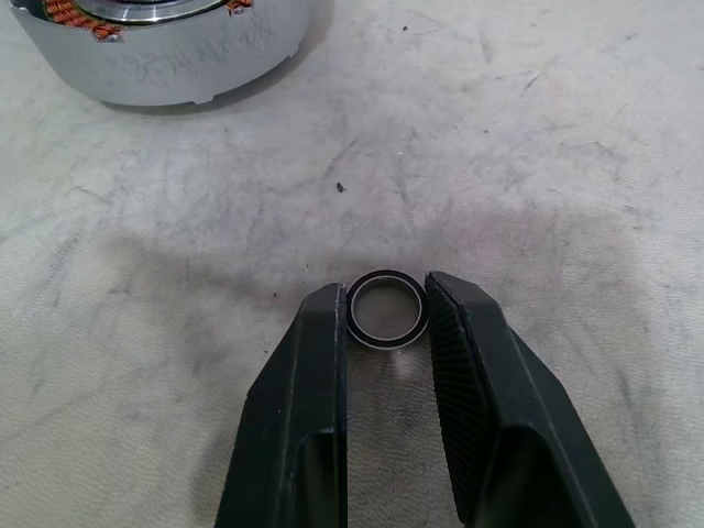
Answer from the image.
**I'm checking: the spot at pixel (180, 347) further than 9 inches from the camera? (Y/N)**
N

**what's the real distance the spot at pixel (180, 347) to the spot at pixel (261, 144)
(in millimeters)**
Estimated: 69 millimeters.

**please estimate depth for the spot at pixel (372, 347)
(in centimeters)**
Close to 10.2 centimeters.

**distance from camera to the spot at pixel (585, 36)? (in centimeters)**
16.3 centimeters.

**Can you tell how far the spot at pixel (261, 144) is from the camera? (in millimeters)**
The depth is 141 millimeters.

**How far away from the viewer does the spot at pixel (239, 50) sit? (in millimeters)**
Close to 138 millimeters.

